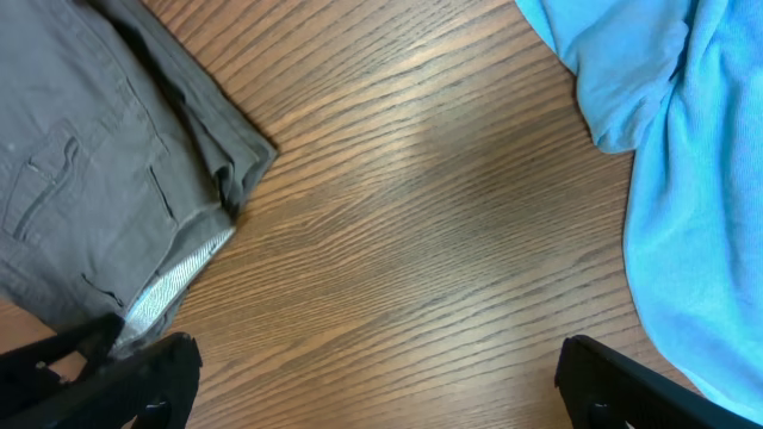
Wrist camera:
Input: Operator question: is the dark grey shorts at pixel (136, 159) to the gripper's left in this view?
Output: yes
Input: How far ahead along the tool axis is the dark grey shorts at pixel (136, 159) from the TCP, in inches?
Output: 8.7 in
